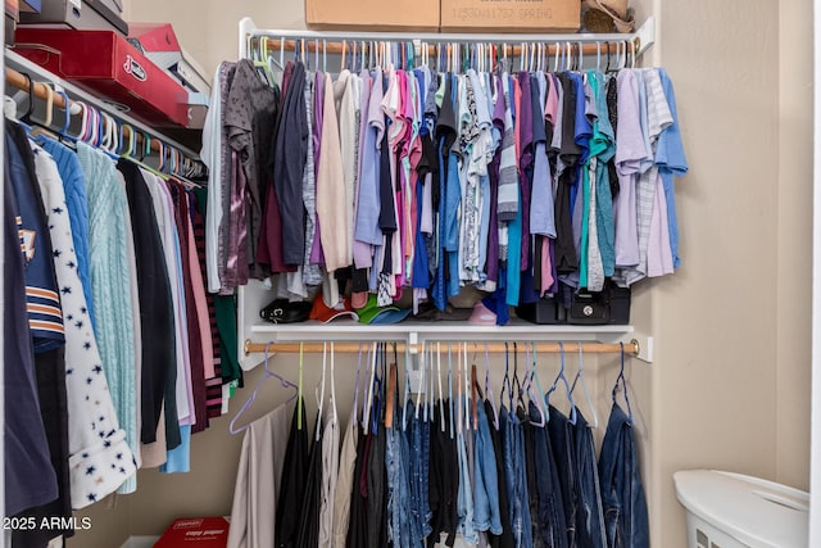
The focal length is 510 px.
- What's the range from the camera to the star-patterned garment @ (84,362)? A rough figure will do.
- The camera is 104 centimeters from the star-patterned garment @ (84,362).
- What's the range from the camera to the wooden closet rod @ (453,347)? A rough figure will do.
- The camera is 165 centimeters from the wooden closet rod @ (453,347).
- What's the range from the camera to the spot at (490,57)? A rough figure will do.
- The camera is 175 centimeters from the spot at (490,57).
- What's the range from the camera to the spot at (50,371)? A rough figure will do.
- The camera is 97 centimeters from the spot at (50,371).
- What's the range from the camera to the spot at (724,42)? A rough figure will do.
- The camera is 163 centimeters from the spot at (724,42).
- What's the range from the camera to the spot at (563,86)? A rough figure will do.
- The camera is 160 centimeters from the spot at (563,86).
